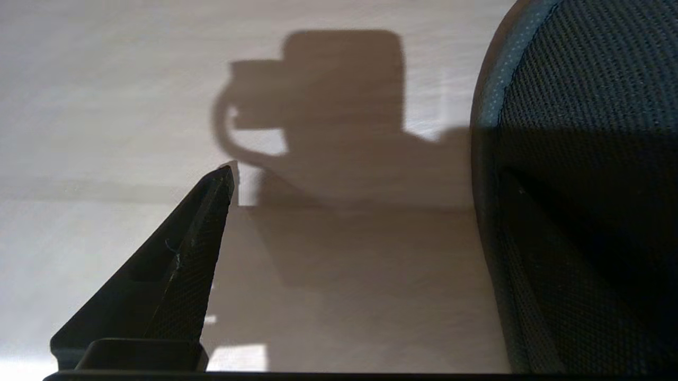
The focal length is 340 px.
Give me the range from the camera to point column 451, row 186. 4.5 inches
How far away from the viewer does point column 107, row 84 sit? 4.2 inches
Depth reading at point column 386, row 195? 4.4 inches
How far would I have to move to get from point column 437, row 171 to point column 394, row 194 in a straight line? 0.6 inches
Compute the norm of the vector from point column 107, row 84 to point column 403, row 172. 3.9 inches
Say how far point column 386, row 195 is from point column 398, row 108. 1.1 inches
